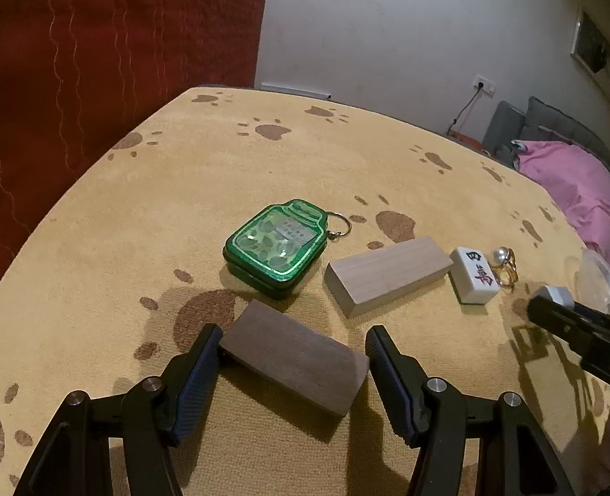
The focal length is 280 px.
The bench at x=202, y=176 sits 20.8 centimetres from the camera.
From the camera's viewpoint, the closer of the surface at x=230, y=401 and the surface at x=178, y=202 is the surface at x=230, y=401.
The surface at x=532, y=282 sits 20.9 centimetres from the camera.
Of the surface at x=380, y=105 and the surface at x=195, y=385, the one in front from the camera's view is the surface at x=195, y=385.
